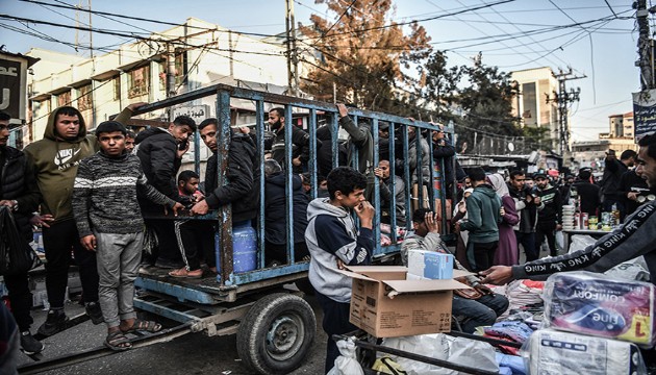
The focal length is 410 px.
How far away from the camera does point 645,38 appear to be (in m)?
9.95

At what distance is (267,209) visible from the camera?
3.75 metres

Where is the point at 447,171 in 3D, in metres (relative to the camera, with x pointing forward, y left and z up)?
(6.33, -1.83, 0.25)

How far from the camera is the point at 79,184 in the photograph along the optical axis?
10.3 ft

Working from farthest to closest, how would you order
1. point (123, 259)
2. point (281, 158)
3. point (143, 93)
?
point (143, 93) > point (281, 158) > point (123, 259)

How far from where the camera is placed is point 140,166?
344cm

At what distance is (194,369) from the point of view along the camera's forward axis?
3809mm

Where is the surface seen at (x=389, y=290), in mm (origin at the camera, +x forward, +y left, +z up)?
(2145, -322, -533)

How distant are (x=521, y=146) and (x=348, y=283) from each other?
30.6 m

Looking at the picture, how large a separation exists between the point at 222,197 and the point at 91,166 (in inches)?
40.8

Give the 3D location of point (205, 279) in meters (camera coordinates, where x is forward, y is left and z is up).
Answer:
(3.72, 1.10, -0.83)

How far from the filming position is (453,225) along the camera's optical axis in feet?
20.3

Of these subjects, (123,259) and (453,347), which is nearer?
(453,347)

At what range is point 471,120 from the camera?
28.0 metres

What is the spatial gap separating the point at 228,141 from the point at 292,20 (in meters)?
14.1

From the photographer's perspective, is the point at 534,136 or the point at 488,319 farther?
the point at 534,136

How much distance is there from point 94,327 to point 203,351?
1.93 metres

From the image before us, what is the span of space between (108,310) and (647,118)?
10852 mm

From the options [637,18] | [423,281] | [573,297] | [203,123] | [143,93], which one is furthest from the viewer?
[143,93]

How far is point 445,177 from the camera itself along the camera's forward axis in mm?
6270

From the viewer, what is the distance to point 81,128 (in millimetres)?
3684

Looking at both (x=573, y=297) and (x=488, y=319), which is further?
(x=488, y=319)

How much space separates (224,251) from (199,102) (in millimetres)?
13521
